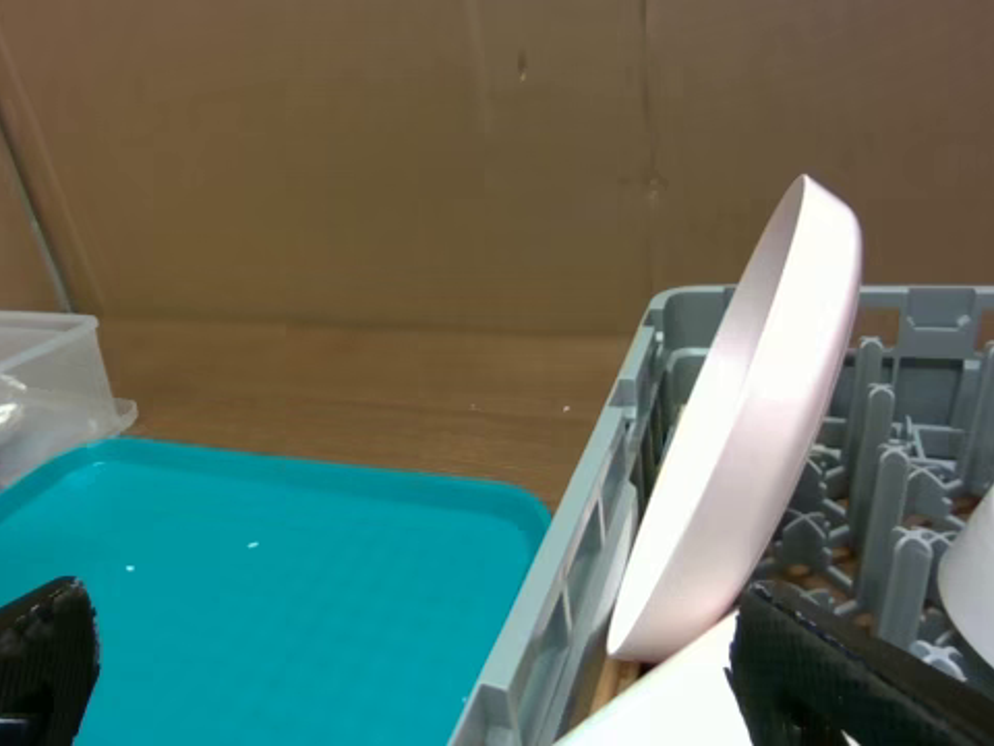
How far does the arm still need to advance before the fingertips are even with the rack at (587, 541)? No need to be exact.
About 13 centimetres
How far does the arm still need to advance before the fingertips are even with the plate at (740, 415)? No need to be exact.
About 8 centimetres
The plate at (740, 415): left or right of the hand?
Right
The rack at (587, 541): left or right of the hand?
Right
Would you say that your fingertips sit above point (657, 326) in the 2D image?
No
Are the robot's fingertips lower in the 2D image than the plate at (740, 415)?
Yes
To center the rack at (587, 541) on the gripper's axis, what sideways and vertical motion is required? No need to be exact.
Right by 7 centimetres; down by 10 centimetres
